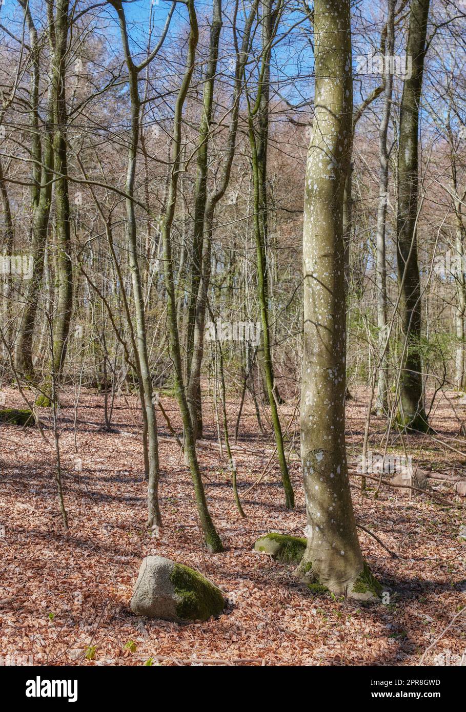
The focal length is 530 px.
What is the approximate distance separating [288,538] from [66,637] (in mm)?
2357

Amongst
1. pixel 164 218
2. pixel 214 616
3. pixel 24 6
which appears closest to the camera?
pixel 214 616

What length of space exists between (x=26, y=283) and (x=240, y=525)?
25.6ft

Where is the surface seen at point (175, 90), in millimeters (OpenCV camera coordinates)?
(-571, -2643, 5246)

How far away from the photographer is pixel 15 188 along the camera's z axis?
17188mm

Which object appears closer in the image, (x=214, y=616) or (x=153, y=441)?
(x=214, y=616)

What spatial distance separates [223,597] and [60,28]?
10142 millimetres

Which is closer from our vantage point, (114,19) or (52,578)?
(52,578)

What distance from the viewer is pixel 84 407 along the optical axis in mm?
12047

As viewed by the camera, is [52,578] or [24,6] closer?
[52,578]

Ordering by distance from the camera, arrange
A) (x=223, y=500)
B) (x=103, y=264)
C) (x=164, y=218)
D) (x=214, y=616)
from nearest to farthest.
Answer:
(x=214, y=616), (x=164, y=218), (x=223, y=500), (x=103, y=264)

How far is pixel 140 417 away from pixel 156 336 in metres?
2.32

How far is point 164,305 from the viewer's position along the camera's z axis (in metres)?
12.3

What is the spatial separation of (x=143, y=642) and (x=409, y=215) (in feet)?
32.1

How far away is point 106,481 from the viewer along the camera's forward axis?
7.17 meters

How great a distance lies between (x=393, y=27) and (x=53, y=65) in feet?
27.4

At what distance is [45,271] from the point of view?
9711 mm

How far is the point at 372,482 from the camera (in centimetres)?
814

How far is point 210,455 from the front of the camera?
9.34 m

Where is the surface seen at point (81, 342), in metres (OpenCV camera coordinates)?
(-3.51, -0.30, 12.23)

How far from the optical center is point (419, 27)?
1097cm

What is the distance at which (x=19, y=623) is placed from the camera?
3.65 metres

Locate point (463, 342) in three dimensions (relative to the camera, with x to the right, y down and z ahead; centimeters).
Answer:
(394, -23, 900)
